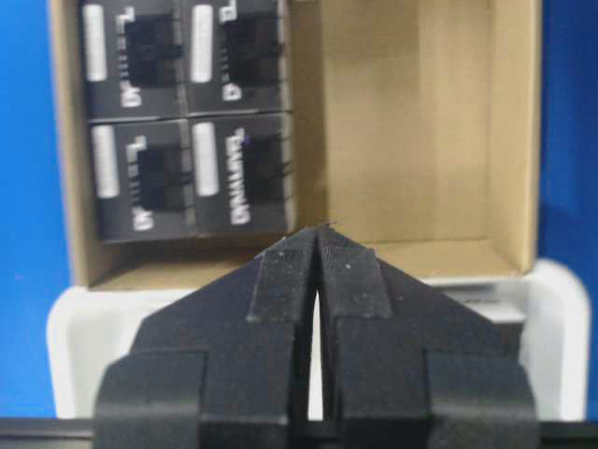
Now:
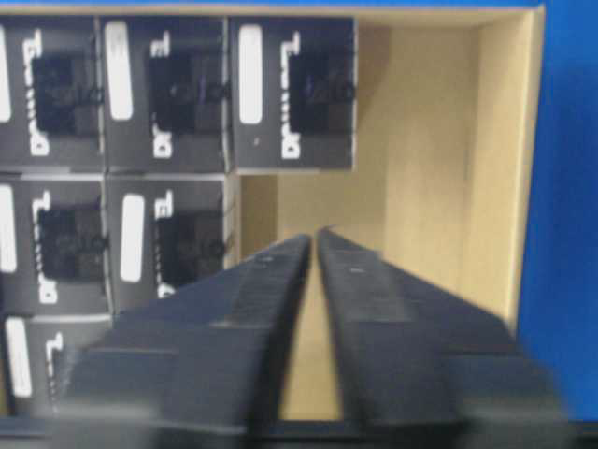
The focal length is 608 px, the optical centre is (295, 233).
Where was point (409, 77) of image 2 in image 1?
out of view
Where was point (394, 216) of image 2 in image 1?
[425, 44]
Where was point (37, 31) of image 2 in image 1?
out of view
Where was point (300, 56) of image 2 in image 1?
out of view
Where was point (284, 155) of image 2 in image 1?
out of view
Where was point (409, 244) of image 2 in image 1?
[440, 70]
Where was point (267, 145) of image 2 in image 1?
out of view
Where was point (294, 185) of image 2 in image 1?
[335, 21]
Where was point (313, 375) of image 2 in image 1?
[360, 201]
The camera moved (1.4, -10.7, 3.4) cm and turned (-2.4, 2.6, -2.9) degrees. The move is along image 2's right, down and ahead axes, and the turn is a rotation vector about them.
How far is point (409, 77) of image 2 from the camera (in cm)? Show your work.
Same point in image 1: out of view, so can't triangulate
Estimated depth ≈ 28.6 cm
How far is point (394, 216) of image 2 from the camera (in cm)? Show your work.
Same point in image 1: (425, 44)
Lens distortion: small
Corrected for the turn = (425, 44) rotated by (2.4, -2.6, 2.9) degrees = (408, 24)
Shift in y = 24 − 216 = -192 px
Pixels from centre = 24 − 233 = -209 px
Depth = (focal length × move down − pixels from centre × move ahead) ÷ shift = (608 × (-10.7) − (-209) × 3.4) ÷ (-192) = (-6505.6 − (-710.6)) ÷ (-192) = -5795 ÷ (-192) = 30.2 cm
